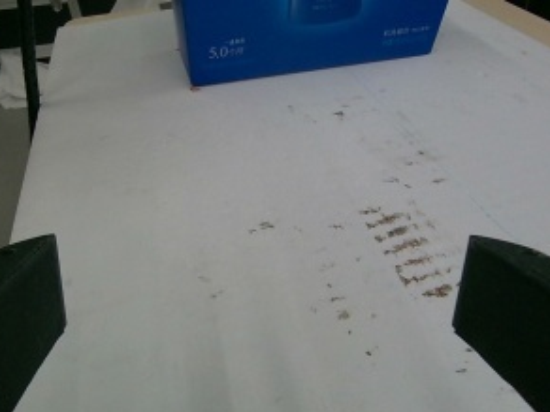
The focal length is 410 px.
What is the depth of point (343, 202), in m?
0.27
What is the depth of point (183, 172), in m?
0.30
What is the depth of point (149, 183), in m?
0.29
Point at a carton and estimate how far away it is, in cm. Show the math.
Position in the image: (309, 32)
Edge pixels: (179, 43), (434, 43)
Span in the image = 434 − 179 = 255 px
Physical span ≈ 24.9 cm
Distance = focal length × physical span / span in the image = 410 × 24.9 / 255 = 40.0 cm
